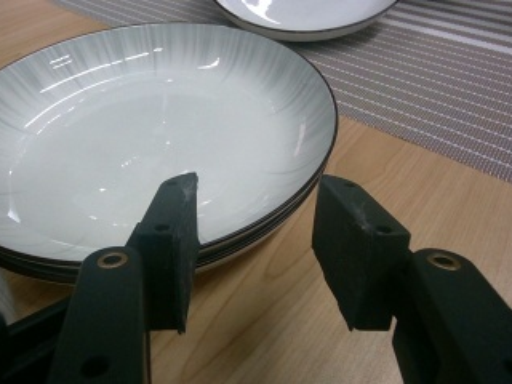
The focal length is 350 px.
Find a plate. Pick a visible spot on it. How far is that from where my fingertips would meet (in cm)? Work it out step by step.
Where the fingertips would meet: pixel (255, 215), depth ~ 11.4 cm
Plate: pixel (311, 20), depth ~ 29.9 cm
Ahead = object depth - fingertip depth = 29.9 - 11.4 = 18.5 cm
Right of the fingertips ~ 6.4 cm
Down from the fingertips ~ -15.7 cm
Straight-line distance = sqrt(ahead**2 + right**2 + down**2) = sqrt(18.5**2 + 6.4**2 + (-15.7)**2) = 25.1 cm
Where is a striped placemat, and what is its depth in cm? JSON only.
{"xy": [444, 76], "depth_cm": 24.6}
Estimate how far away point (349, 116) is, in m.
0.22
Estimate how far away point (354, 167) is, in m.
0.19
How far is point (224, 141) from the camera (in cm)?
18.6
